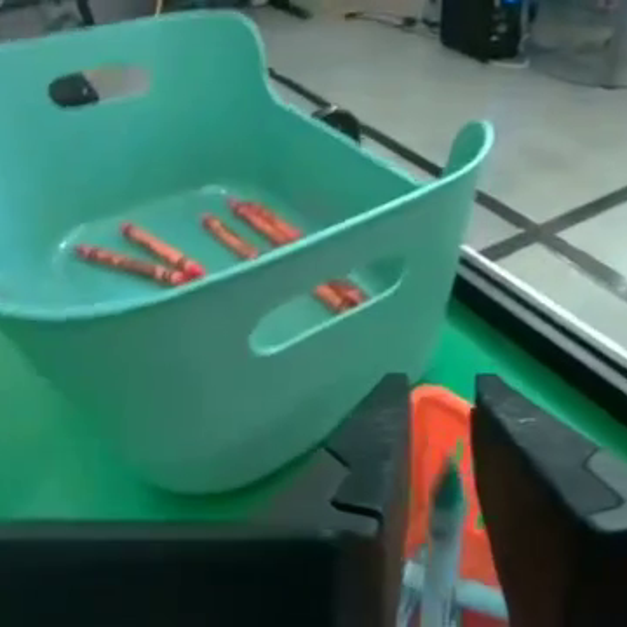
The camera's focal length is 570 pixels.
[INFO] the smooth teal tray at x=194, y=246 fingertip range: 29.8 cm.
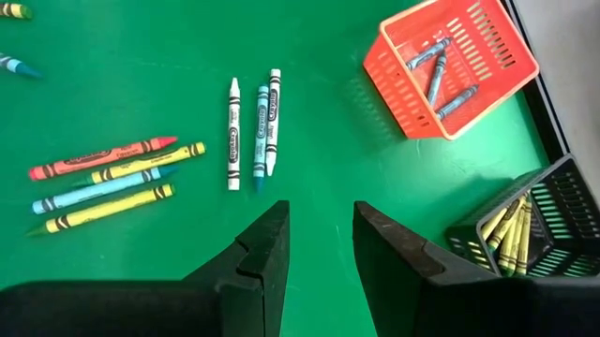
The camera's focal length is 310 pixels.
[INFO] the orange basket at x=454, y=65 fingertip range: 31.1 cm.
